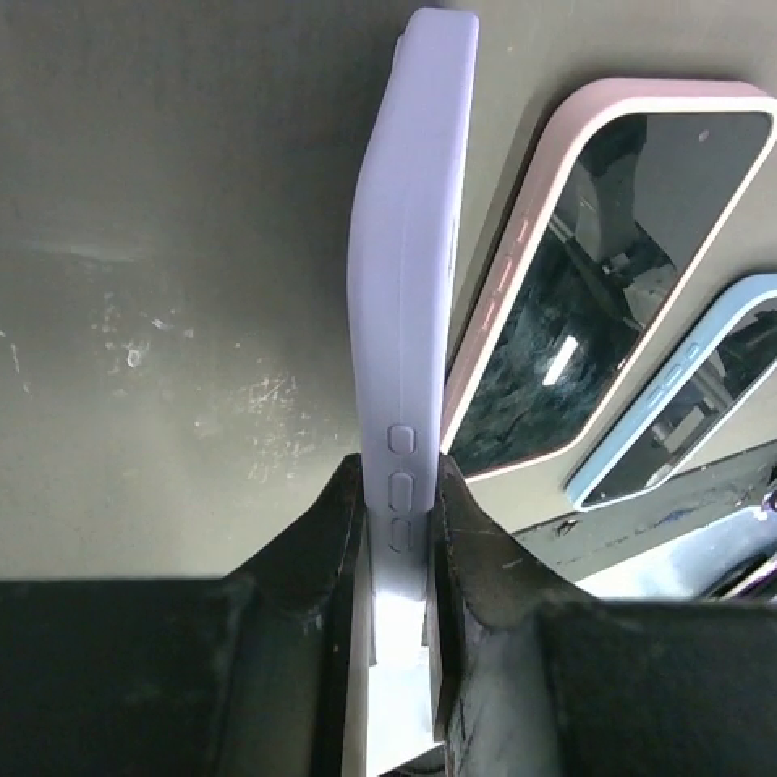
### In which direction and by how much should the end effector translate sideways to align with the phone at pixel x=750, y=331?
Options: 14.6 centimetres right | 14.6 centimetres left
14.6 centimetres right

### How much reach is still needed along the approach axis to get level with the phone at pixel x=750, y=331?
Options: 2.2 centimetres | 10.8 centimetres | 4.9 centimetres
10.8 centimetres

